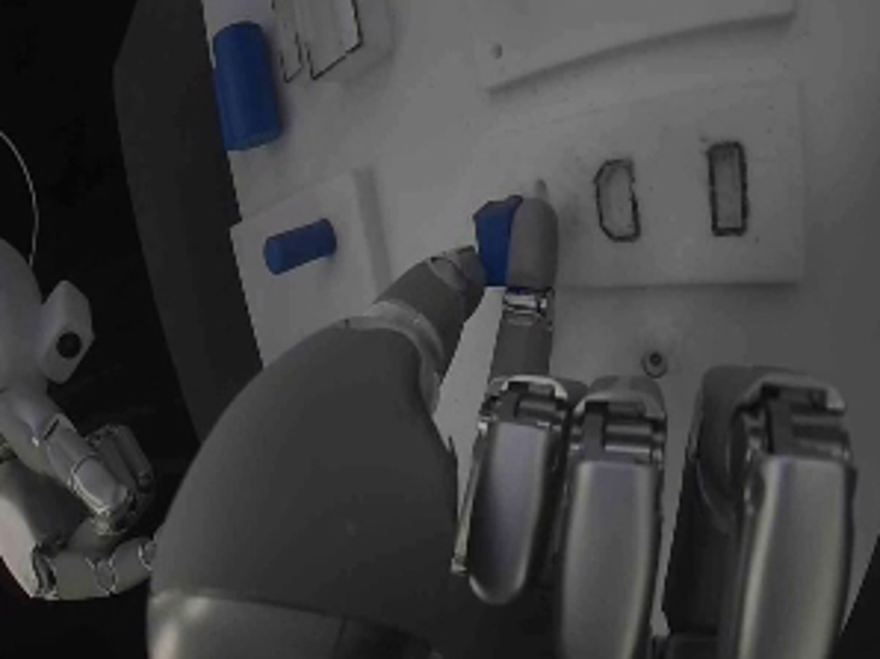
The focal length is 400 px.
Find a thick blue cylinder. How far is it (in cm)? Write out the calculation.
Location: (243, 87)
Opposite edges: (233, 23), (253, 146)
Size in the image = √((253 - 233)² + (146 - 23)²) = 125 px
True size ≈ 6.1 cm
Depth = focal length · true size / size in the image = 400 · 6.1 / 125 = 19.5 cm
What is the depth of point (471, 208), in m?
0.17
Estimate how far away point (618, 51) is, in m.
0.11
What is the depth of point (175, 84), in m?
0.29
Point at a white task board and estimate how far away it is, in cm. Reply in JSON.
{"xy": [668, 140], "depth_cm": 11.0}
